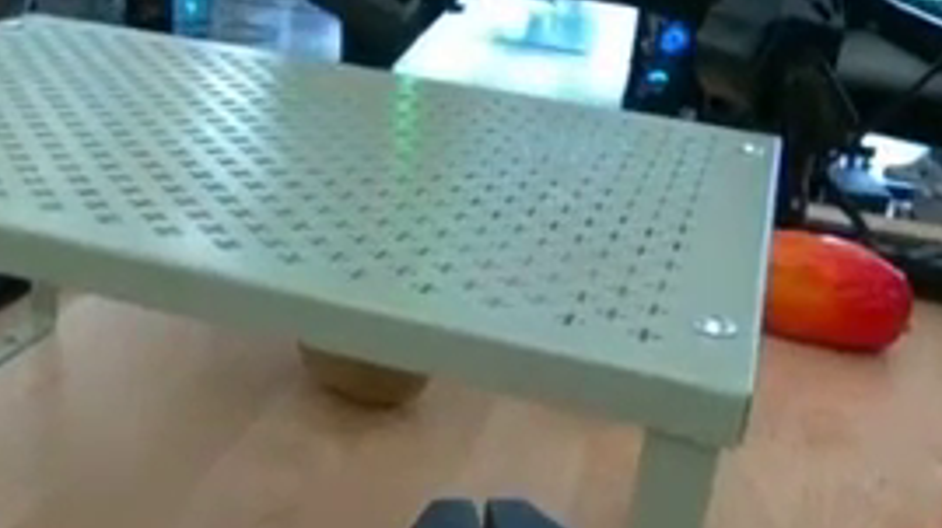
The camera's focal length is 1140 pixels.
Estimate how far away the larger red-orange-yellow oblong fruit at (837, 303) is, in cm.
62.5
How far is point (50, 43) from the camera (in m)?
0.441
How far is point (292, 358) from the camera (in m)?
0.551
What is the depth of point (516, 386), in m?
0.228
